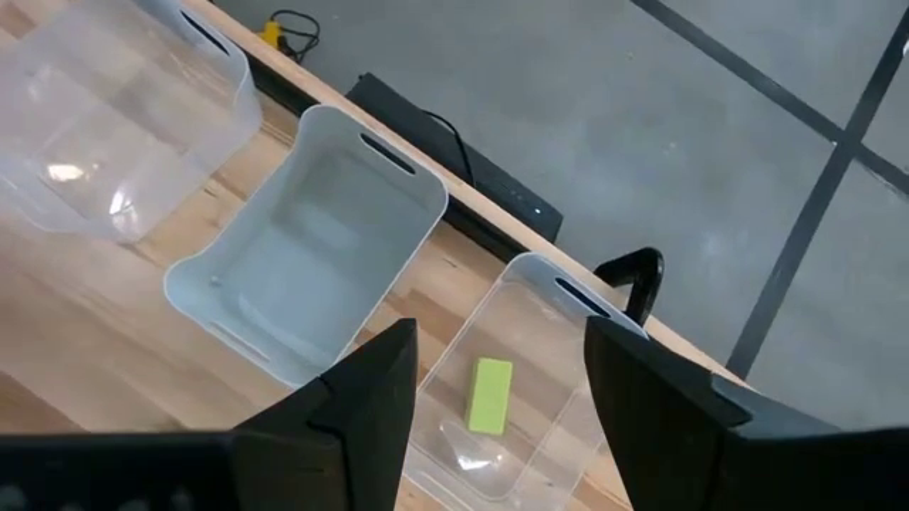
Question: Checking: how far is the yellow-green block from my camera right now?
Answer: Around 38.6cm

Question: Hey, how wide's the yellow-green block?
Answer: Around 3.2cm

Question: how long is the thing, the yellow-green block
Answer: Around 5.9cm

